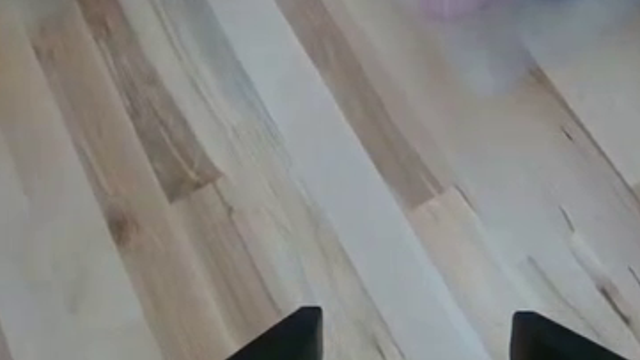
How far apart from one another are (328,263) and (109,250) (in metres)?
0.147

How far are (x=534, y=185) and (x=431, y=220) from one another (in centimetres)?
7.0

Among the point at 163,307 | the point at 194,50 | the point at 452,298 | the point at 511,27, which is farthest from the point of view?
the point at 194,50

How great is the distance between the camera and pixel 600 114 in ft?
1.212

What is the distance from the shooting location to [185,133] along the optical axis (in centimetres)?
41.2

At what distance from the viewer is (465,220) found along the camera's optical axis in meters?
0.358

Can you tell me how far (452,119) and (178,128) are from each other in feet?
0.623

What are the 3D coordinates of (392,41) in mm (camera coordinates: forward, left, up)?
(414, -52, 97)

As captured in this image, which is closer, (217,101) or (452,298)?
(452,298)

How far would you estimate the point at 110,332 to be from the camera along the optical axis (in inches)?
14.46

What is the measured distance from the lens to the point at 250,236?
1.235 feet

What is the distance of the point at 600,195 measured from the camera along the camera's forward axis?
350mm

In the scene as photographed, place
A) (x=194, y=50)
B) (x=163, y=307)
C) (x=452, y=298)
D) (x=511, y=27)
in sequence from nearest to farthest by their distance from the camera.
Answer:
(x=452, y=298)
(x=163, y=307)
(x=511, y=27)
(x=194, y=50)

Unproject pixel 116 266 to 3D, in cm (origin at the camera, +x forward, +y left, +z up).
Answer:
(38.3, 13.3, -5.8)

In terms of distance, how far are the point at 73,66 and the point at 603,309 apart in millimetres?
404

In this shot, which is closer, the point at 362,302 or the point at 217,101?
the point at 362,302

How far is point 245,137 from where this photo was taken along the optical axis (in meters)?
0.404

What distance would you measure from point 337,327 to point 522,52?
0.225 metres

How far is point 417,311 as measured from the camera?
0.341m

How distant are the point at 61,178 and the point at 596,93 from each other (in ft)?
1.213

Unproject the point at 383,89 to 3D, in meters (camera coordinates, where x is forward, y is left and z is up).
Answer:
(0.401, -0.045, 0.062)

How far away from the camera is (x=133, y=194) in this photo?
40.1 cm

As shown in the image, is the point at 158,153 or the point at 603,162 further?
the point at 158,153
